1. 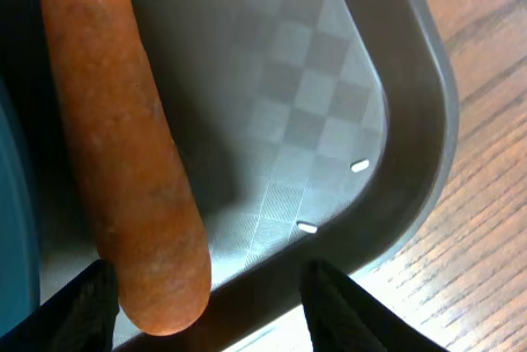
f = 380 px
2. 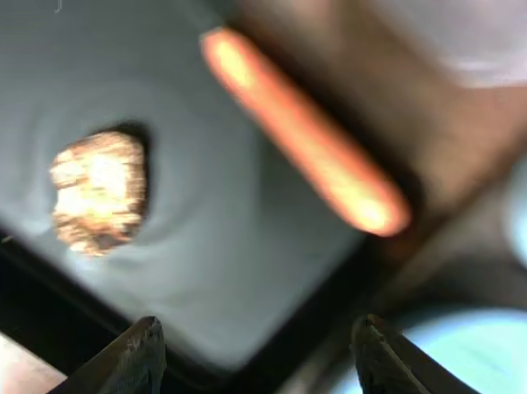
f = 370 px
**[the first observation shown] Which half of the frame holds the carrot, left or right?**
left

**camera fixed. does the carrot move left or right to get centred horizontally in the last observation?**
left

